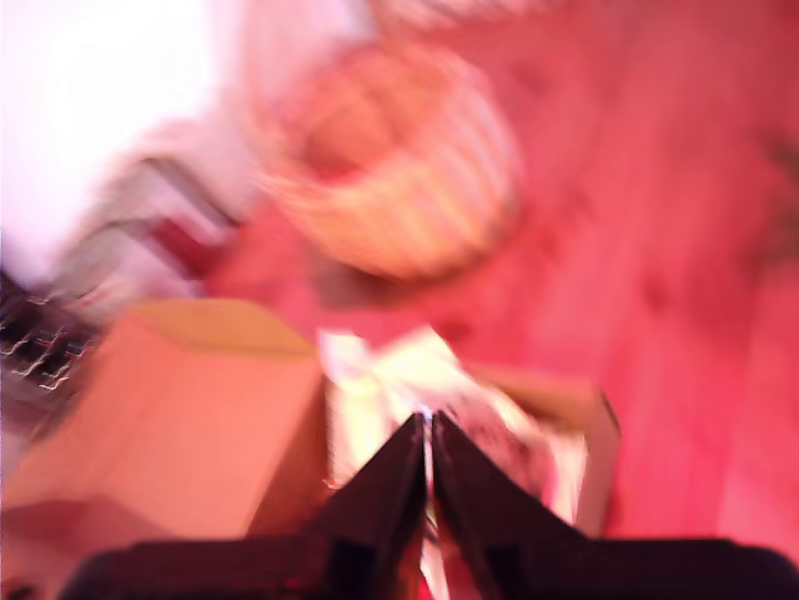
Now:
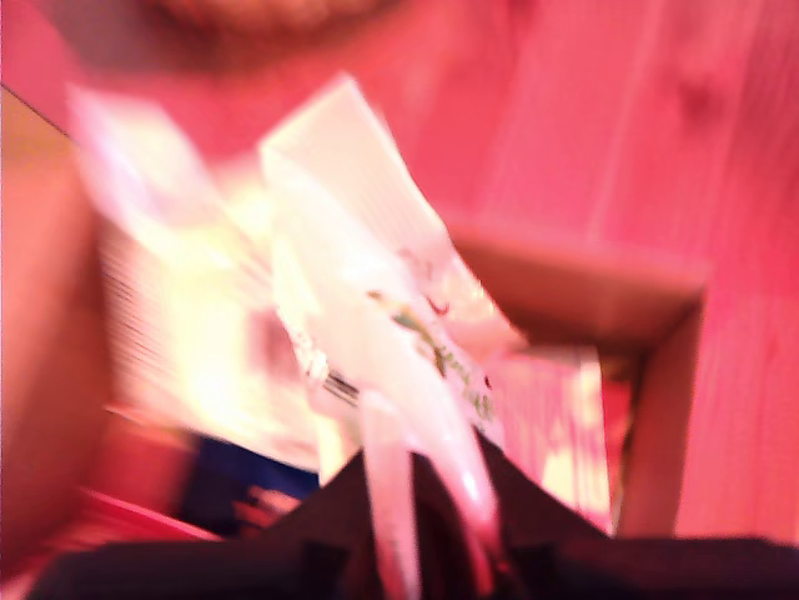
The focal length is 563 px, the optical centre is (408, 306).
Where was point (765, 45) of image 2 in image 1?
[705, 259]
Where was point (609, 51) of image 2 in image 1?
[605, 272]
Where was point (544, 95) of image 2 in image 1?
[566, 300]
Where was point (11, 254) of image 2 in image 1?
[286, 400]
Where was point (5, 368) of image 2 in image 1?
[281, 452]
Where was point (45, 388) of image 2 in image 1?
[296, 465]
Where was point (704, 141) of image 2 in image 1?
[663, 321]
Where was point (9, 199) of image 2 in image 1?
[286, 374]
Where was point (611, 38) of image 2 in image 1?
[606, 264]
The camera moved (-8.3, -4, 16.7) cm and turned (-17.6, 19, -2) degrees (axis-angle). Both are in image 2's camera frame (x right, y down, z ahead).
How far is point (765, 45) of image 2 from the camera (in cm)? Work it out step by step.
Match in image 1: (705, 259)
Lens distortion: small
With the camera's turn undone = (705, 259) rotated by (17.6, -19, 2) degrees = (510, 96)
Shift in x = 510 - 765 = -255 px
Pixels from centre = 510 - 408 = 102 px
Depth = (focal length · move right - pixels from centre · move ahead) / shift = (563 · (-8.3) - 102 · 16.7) / (-255) = (-4672.9 - 1703.4) / (-255) = -6376.3 / (-255) = 25.0 cm
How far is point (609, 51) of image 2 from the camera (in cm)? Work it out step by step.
Match in image 1: (605, 272)
Lens distortion: small
With the camera's turn undone = (605, 272) rotated by (17.6, -19, 2) degrees = (420, 99)
Shift in x = 420 - 609 = -189 px
Pixels from centre = 420 - 408 = 12 px
Depth = (focal length · move right - pixels from centre · move ahead) / shift = (563 · (-8.3) - 12 · 16.7) / (-189) = (-4672.9 - 200.4) / (-189) = -4873.3 / (-189) = 25.8 cm
